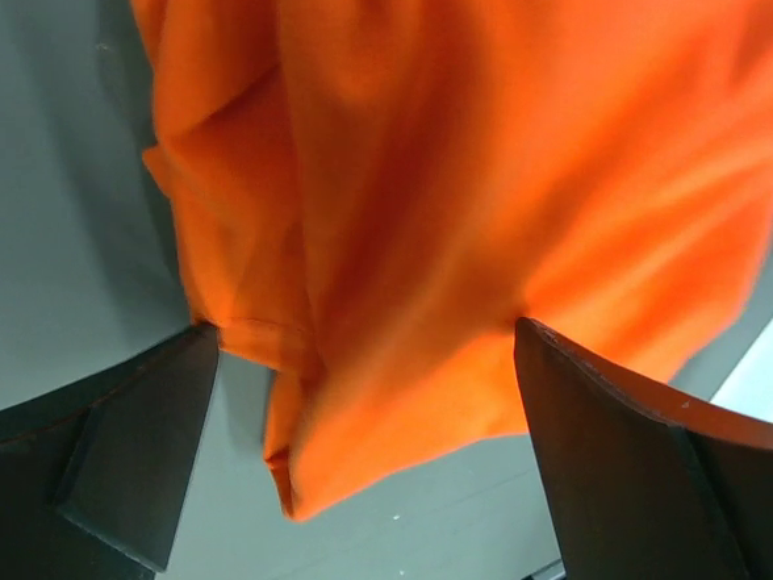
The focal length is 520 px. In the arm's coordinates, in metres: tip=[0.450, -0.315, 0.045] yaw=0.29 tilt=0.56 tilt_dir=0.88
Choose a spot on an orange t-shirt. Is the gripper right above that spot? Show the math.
Orange t-shirt: at (423, 146)
Where the gripper would land: (362, 331)
Gap right in the image ≈ 0.011 m
Gap up in the image ≈ 0.056 m
Image right, in the arm's axes = (cos(yaw), sin(yaw)) = (cos(0.29), sin(0.29)) = (0.958, 0.286)
Image up, in the arm's axes = (-sin(yaw), cos(yaw)) = (-0.286, 0.958)
Move = gap right * image right + gap up * image up = 0.011 * (0.958, 0.286) + 0.056 * (-0.286, 0.958) = (-0.005, 0.057) m
New position = tip + move = (0.450, -0.315) + (-0.005, 0.057) = (0.445, -0.258) m
Distance to move = sqrt((-0.005)^2 + 0.057^2) = 0.057 m
Lined up (within 0.02 m)? 0.057 >= 0.02, so no
